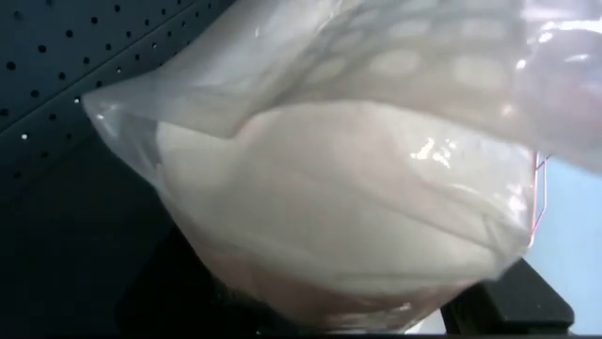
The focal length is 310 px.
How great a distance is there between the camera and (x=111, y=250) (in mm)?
248

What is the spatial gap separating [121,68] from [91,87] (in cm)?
3.7

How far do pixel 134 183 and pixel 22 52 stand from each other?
128 mm

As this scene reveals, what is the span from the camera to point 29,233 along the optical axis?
24.7 cm

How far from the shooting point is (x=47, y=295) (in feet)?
0.738

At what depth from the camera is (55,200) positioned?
0.265 meters

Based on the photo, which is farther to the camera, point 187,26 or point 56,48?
point 187,26

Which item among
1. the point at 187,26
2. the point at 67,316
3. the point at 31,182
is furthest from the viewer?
the point at 187,26

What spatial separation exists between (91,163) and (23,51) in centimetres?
10.2

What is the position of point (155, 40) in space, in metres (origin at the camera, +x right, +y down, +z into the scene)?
(-0.160, -0.148, 0.335)

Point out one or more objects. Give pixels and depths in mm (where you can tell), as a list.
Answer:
- wrapper (348,188)
- perforated back panel (56,66): 258 mm

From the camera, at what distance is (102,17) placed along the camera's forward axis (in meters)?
0.278

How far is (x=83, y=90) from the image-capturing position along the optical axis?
0.934 ft

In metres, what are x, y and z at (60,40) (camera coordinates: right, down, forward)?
(-0.201, -0.113, 0.254)

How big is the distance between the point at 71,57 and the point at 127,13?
0.071 meters

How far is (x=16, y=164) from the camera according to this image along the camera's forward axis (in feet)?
0.839

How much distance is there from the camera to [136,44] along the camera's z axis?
1.042 ft

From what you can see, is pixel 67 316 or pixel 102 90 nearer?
pixel 67 316
